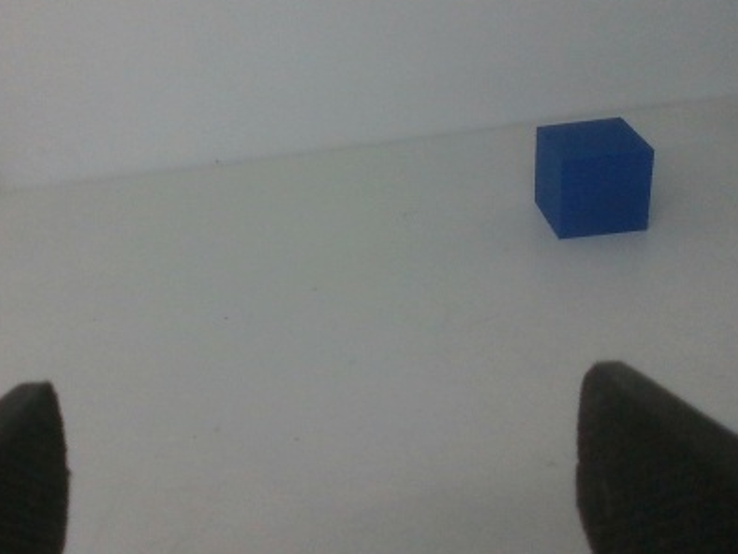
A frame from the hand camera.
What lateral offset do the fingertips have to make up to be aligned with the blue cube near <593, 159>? right: 15.9 centimeters
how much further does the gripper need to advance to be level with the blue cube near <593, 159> 34.7 centimeters
